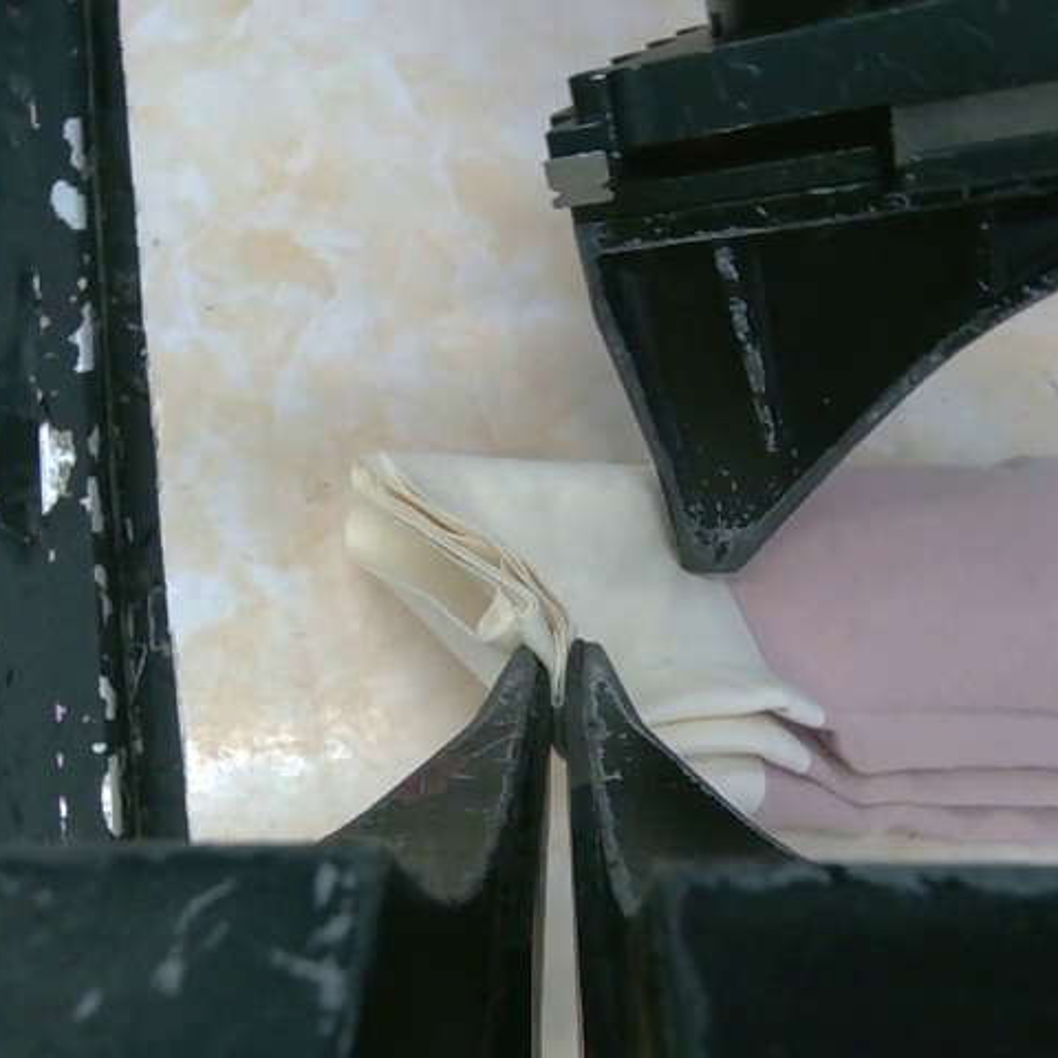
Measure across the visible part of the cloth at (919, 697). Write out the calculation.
Actual size ≈ 8.3 cm
Edges: (918, 467), (920, 831)
Size in the image = √((920 − 918)² + (831 − 467)²) = 364 px
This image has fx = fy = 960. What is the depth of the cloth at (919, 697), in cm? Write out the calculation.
Distance from the camera = focal length × actual size ÷ size in the image = 960 × 8.3 ÷ 364 = 21.9 cm
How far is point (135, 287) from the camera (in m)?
0.20
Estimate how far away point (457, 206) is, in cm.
23.0
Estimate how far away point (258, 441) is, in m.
0.20
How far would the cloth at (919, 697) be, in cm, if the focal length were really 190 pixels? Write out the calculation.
Distance from the camera = focal length × actual size ÷ size in the image = 190 × 8.3 ÷ 364 = 4.3 cm
